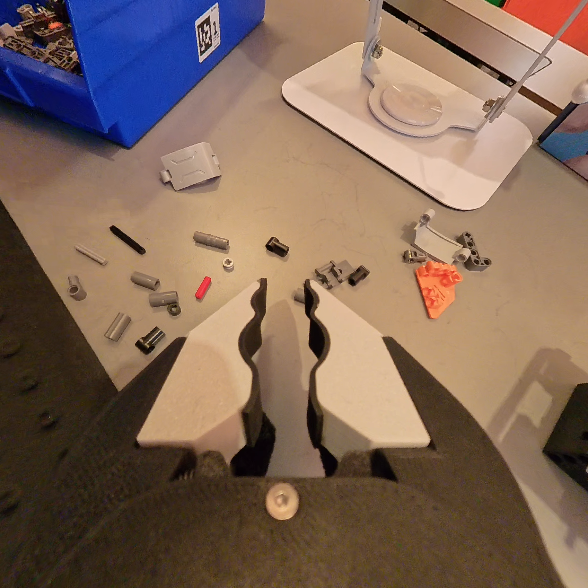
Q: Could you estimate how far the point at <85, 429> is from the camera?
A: approximately 4.9 inches
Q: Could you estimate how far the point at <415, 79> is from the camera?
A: approximately 12.8 inches
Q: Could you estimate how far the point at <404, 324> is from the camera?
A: approximately 7.5 inches
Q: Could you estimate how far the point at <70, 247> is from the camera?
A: approximately 7.3 inches
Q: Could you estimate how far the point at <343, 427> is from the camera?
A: approximately 2.6 inches
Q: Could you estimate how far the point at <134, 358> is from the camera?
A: approximately 6.3 inches
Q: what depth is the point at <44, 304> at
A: approximately 6.1 inches
